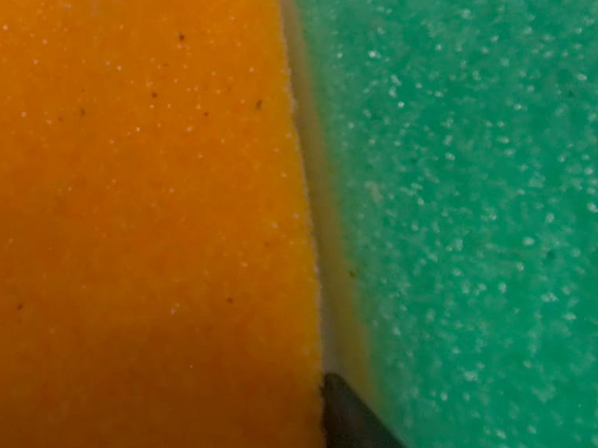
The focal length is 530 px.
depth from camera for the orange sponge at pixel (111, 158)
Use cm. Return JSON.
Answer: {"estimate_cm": 8.7}
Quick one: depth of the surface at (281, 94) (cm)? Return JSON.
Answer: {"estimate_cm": 10.0}
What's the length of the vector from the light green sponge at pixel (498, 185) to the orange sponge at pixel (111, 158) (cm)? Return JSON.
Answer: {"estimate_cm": 7.4}
